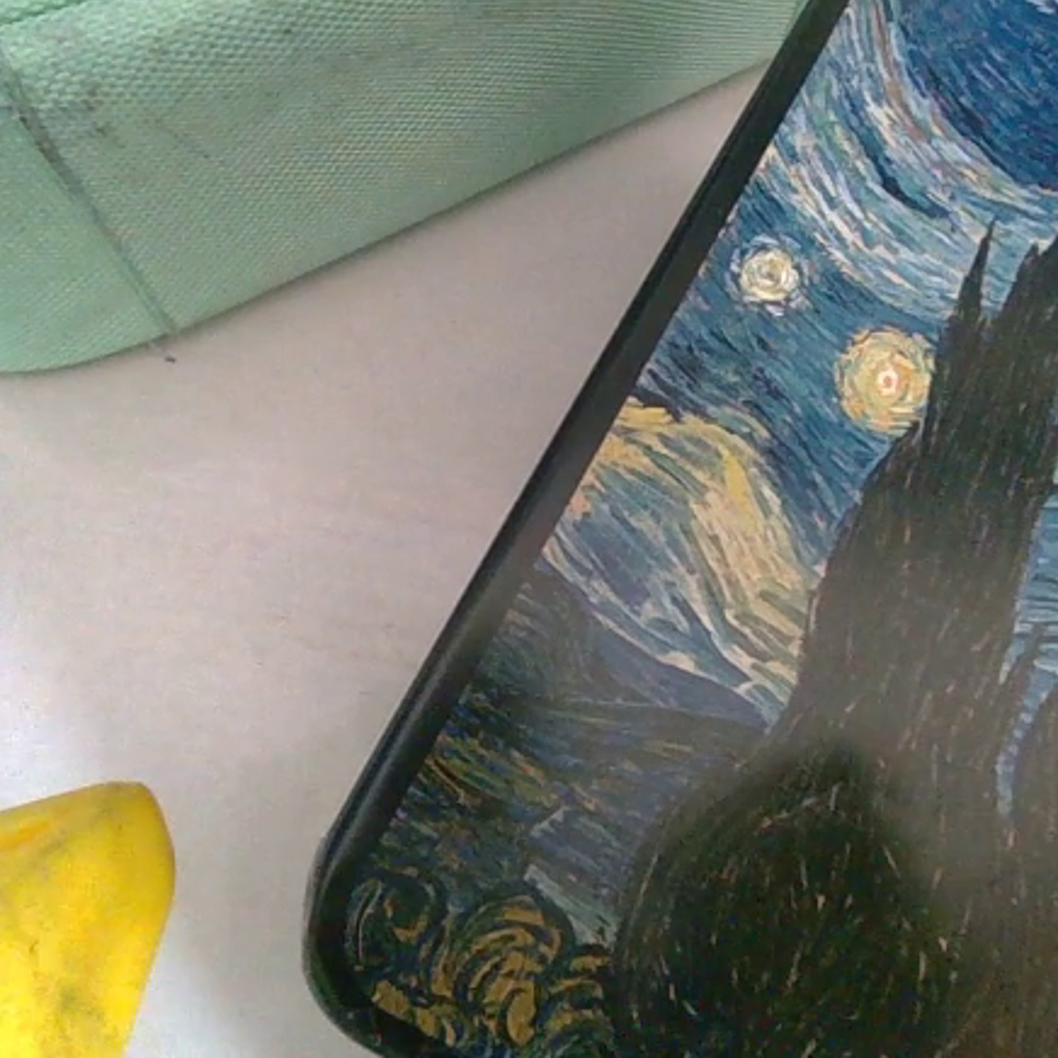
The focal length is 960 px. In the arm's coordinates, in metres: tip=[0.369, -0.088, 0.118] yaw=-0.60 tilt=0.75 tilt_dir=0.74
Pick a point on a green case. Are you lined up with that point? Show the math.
Green case: at (120, 112)
Going straight down, the gripper lands at: (589, 817)
Gap right in the image: about -0.062 m
Gap up in the image: about 0.090 m
Image right, in the arm's axes = (cos(yaw), sin(yaw)) = (cos(-0.60), sin(-0.60)) = (0.825, -0.565)
Image up, in the arm's axes = (-sin(yaw), cos(yaw)) = (0.565, 0.825)
Move = gap right * image right + gap up * image up = -0.062 * (0.825, -0.565) + 0.090 * (0.565, 0.825) = (0.000, 0.109) m
New position = tip + move = (0.369, -0.088) + (0.000, 0.109) = (0.369, 0.021) m
Distance to move = sqrt(0.000^2 + 0.109^2) = 0.109 m
Lined up (within 0.02 m)? 0.109 >= 0.02, so no
